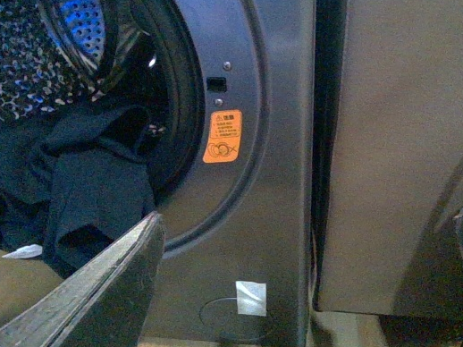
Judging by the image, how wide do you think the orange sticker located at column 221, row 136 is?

0.033 m

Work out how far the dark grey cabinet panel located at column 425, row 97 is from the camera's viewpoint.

0.334 m

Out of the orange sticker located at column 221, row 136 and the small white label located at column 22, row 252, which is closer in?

the orange sticker

